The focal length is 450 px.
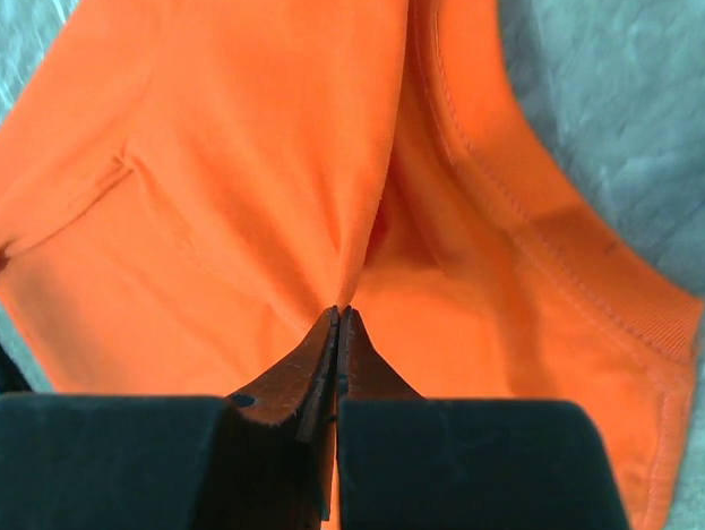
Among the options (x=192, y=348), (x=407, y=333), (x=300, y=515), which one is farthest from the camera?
(x=192, y=348)

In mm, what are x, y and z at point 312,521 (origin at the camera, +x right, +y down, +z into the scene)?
(-7, 45, 78)

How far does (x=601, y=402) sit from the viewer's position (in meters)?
0.166

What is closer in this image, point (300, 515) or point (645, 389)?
point (300, 515)

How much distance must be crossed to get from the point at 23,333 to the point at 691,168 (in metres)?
0.624

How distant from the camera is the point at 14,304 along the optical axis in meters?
0.489

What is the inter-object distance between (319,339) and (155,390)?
0.326 meters

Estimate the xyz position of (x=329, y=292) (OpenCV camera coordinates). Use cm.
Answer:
(-1.0, 1.3, 20.4)

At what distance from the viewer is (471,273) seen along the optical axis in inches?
6.70

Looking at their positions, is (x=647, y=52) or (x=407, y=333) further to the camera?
(x=407, y=333)

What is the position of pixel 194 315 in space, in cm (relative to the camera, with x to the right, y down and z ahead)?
(-10.6, 3.4, 29.9)

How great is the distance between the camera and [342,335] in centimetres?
11.5

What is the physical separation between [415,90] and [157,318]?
257 mm

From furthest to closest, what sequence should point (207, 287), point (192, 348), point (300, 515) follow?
point (192, 348)
point (207, 287)
point (300, 515)

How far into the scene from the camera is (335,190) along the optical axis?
6.98 inches

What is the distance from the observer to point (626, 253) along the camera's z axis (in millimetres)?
143

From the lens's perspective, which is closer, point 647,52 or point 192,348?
point 647,52

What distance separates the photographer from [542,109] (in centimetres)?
14.0

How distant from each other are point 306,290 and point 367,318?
0.032m

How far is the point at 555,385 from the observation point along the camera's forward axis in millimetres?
174

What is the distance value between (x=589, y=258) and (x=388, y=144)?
0.079m

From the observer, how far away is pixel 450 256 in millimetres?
172

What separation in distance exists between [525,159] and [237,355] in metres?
0.216
